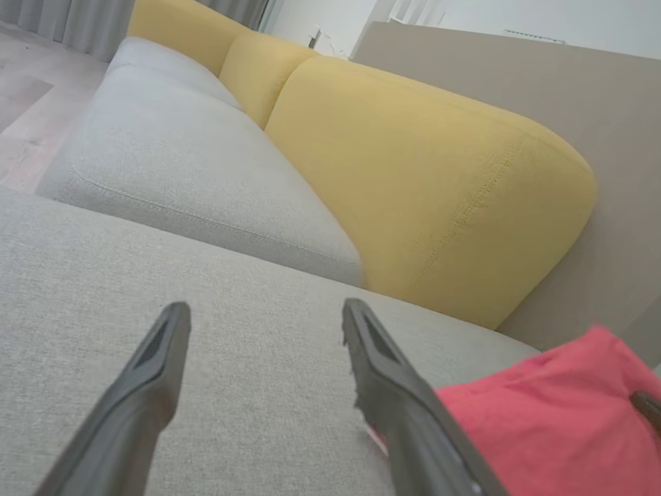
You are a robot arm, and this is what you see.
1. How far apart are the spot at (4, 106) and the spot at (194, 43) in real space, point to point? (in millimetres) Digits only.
1410
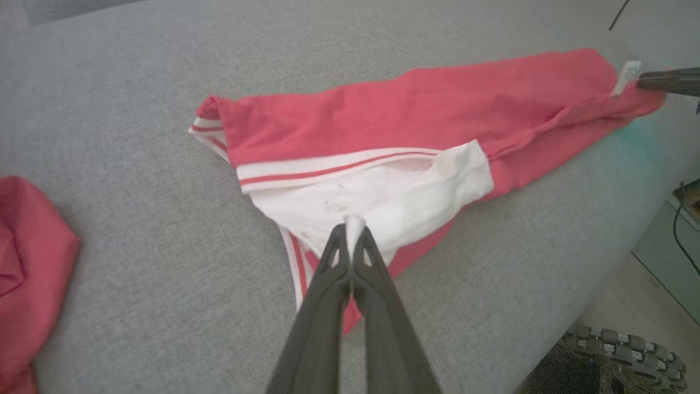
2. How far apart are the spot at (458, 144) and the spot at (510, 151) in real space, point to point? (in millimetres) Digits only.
48
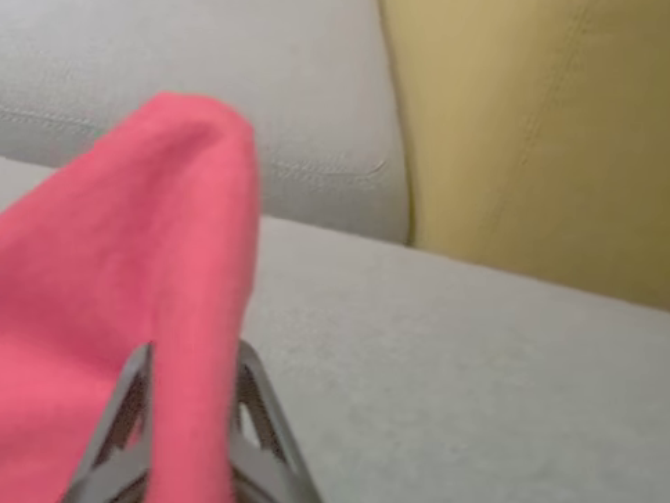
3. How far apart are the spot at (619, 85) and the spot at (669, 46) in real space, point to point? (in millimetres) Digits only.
31
